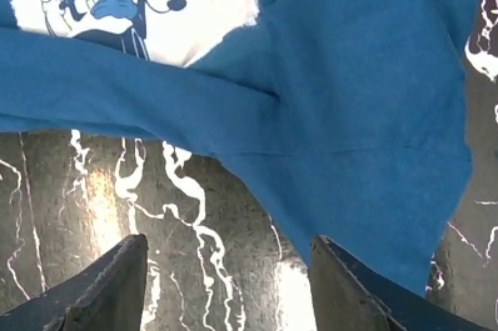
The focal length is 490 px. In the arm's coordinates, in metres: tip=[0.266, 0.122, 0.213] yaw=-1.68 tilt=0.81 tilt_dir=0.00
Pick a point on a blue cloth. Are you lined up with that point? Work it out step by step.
Blue cloth: pixel (328, 98)
Where the gripper would land if lowered straight down: (258, 196)
Gap right in the picture: about 0.044 m
Gap up in the picture: about 0.063 m
Picture right, in the arm's axes = (cos(yaw), sin(yaw)) = (cos(-1.68), sin(-1.68)) = (-0.109, -0.994)
Picture up, in the arm's axes = (-sin(yaw), cos(yaw)) = (0.994, -0.109)
Move = gap right * picture right + gap up * picture up = 0.044 * (-0.109, -0.994) + 0.063 * (0.994, -0.109) = (0.058, -0.051) m
Goal = tip + move = (0.266, 0.122) + (0.058, -0.051) = (0.324, 0.071) m
Length of the move = sqrt(0.058^2 + (-0.051)^2) = 0.077 m
Lined up (within 0.02 m)? 0.077 >= 0.02, so no
